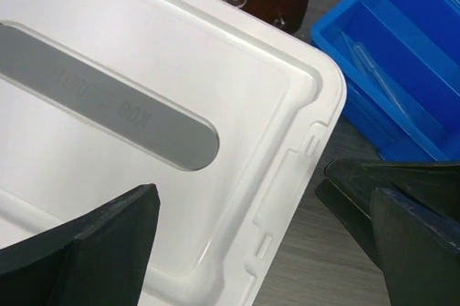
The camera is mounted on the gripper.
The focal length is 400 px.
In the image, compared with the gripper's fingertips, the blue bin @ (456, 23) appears higher.
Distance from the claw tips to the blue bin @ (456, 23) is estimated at 16.1 inches.
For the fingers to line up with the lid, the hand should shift 4.6 inches left.
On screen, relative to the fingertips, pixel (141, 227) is lower.
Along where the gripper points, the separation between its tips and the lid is 4.5 inches.
